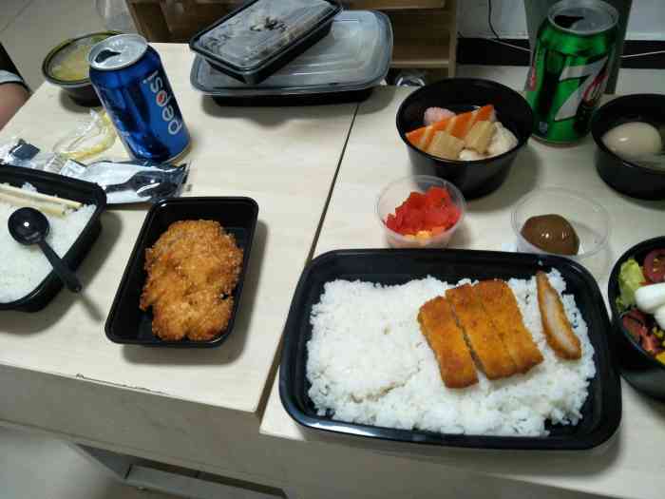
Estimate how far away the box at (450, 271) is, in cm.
32.3
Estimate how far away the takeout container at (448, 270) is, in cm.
32.3
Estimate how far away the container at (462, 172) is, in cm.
44.4
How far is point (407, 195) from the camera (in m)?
0.382
